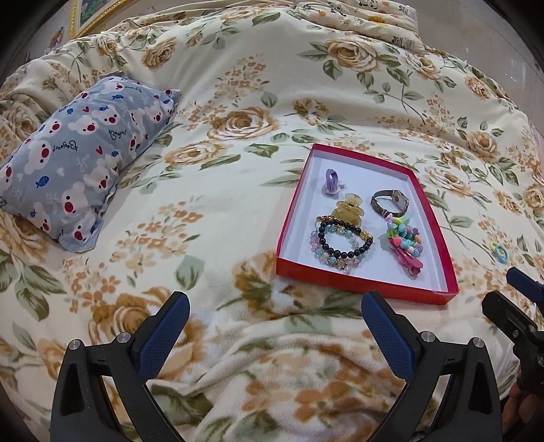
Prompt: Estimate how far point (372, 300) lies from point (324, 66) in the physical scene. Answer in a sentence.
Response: The real-world distance between point (324, 66) and point (372, 300) is approximately 609 millimeters.

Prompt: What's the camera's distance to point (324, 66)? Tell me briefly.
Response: The photo places point (324, 66) at a depth of 437 millimeters.

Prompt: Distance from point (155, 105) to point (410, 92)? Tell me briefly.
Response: Point (410, 92) and point (155, 105) are 772 millimeters apart.

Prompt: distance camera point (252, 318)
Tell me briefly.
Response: The distance between the lens and point (252, 318) is 204 millimeters.

